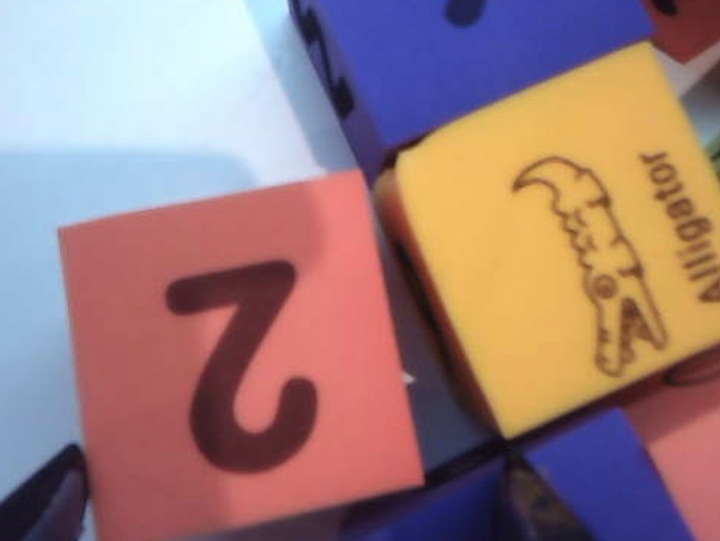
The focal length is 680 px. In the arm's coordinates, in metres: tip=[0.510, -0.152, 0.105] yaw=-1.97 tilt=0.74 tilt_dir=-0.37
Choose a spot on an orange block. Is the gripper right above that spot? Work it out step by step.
Orange block: at (246, 401)
Spot straight below the gripper: (297, 462)
Error right in the picture: about -0.008 m
Error up in the picture: about 0.010 m
Picture right, in the arm's axes = (cos(yaw), sin(yaw)) = (cos(-1.97), sin(-1.97)) = (-0.389, -0.921)
Picture up, in the arm's axes = (-sin(yaw), cos(yaw)) = (0.921, -0.389)
Move = error right * picture right + error up * picture up = -0.008 * (-0.389, -0.921) + 0.010 * (0.921, -0.389) = (0.012, 0.003) m
Target = tip + move = (0.510, -0.152) + (0.012, 0.003) = (0.522, -0.149) m
Length of the move = sqrt(0.012^2 + 0.003^2) = 0.012 m
Lined up (within 0.02 m)? 0.012 < 0.02, so yes
